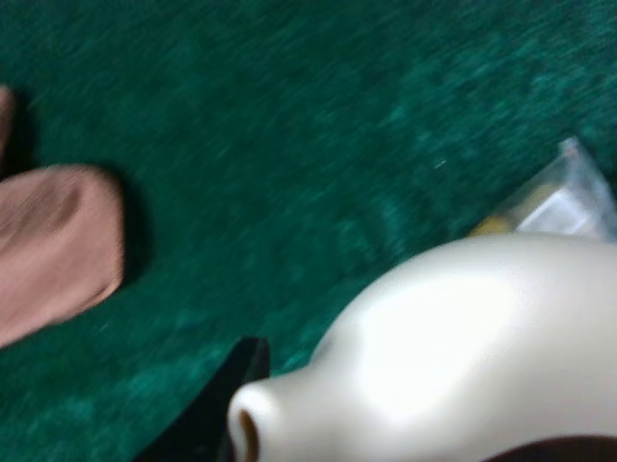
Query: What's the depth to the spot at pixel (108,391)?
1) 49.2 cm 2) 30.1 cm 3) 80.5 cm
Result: 2) 30.1 cm
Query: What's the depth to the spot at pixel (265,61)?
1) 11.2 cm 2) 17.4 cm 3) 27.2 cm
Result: 3) 27.2 cm
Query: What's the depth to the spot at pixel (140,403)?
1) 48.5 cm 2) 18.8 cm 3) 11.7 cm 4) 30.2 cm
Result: 4) 30.2 cm
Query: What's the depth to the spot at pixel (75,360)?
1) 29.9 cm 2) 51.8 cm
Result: 1) 29.9 cm
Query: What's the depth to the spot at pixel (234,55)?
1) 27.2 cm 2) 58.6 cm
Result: 1) 27.2 cm
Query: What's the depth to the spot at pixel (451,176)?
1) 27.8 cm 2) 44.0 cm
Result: 1) 27.8 cm
